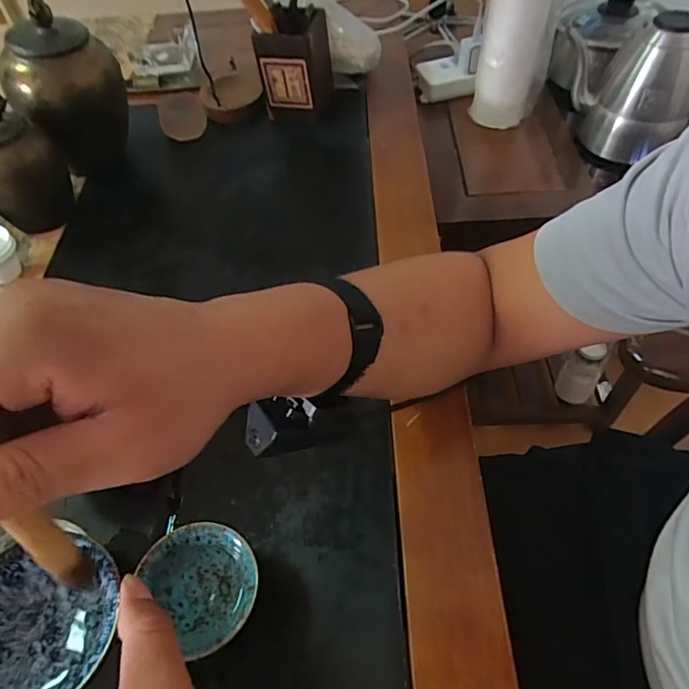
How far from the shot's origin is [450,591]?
33.2 centimetres

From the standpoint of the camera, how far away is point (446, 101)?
85.2cm

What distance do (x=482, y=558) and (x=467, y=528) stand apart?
2.2 centimetres

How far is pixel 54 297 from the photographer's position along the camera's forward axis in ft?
0.563

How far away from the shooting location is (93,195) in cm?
63.0

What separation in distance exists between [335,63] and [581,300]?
1.838 ft

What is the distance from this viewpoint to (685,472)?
460mm

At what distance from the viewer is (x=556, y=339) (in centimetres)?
35.7

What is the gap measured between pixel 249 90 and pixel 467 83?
1.137 ft

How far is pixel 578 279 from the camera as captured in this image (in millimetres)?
305

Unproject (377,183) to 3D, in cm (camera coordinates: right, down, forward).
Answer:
(3.7, -18.6, 59.5)

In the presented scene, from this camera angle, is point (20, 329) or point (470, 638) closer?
point (20, 329)

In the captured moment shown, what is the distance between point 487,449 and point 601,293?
0.906m

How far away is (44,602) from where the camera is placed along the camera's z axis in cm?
25.8

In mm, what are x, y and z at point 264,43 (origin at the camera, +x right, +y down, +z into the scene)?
(-101, -378, 652)

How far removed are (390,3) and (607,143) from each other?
1.669 ft

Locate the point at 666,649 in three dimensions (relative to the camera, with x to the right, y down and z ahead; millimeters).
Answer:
(215, 204, 330)

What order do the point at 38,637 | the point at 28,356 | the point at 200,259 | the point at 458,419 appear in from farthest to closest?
1. the point at 200,259
2. the point at 458,419
3. the point at 38,637
4. the point at 28,356

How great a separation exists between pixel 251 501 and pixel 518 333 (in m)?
0.242

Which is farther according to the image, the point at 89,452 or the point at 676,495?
the point at 676,495

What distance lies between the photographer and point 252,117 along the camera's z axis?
696 millimetres

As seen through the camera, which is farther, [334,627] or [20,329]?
[334,627]

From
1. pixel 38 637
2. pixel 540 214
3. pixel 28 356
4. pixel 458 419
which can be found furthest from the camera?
pixel 540 214
